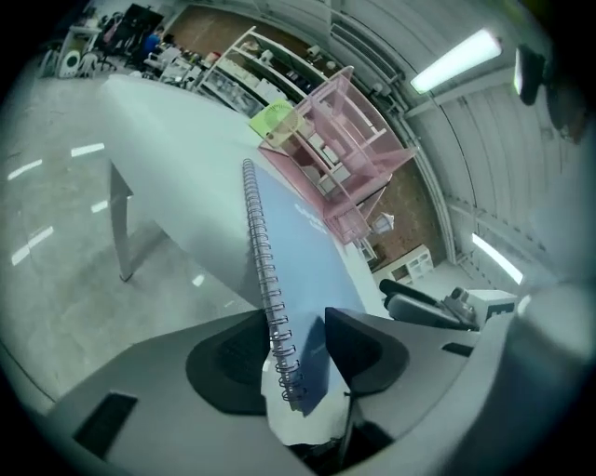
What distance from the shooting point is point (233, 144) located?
195 mm

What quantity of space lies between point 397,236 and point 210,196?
3656mm

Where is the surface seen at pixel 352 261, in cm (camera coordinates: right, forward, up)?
(14.5, 34.7, -5.6)

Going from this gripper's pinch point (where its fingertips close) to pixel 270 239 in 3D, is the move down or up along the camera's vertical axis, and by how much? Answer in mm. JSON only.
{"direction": "up", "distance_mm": 54}

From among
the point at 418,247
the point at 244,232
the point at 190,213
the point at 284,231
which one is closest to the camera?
the point at 190,213

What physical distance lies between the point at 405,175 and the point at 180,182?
11.126ft

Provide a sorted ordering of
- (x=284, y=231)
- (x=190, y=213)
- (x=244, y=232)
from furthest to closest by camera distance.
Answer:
(x=284, y=231) → (x=244, y=232) → (x=190, y=213)

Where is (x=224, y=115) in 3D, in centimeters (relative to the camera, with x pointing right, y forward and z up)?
(-17.7, 26.1, 31.1)

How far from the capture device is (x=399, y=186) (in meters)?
2.39

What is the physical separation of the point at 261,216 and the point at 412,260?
12.734 feet

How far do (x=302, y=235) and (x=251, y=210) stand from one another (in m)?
0.07

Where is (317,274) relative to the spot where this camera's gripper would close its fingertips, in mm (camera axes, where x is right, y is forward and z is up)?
(14, 33, 17)

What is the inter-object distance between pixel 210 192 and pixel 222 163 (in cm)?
6.1

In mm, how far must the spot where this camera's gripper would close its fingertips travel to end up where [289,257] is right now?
43

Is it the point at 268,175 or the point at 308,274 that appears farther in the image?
the point at 268,175

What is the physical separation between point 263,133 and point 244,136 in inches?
6.60

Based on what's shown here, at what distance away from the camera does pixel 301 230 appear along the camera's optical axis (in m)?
0.18

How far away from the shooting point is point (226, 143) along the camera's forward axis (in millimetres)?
178

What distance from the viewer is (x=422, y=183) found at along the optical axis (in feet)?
7.34

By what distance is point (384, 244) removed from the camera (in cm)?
300.3

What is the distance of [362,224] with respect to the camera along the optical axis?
12.40 inches

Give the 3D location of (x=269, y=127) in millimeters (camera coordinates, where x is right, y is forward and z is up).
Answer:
(-87, 393, 374)

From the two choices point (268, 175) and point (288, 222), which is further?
point (268, 175)

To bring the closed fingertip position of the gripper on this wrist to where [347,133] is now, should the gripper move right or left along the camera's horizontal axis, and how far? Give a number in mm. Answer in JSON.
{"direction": "right", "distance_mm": 94}

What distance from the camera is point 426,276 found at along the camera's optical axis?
2.90 metres

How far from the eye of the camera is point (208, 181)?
0.11m

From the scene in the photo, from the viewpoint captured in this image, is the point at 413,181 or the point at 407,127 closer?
the point at 407,127
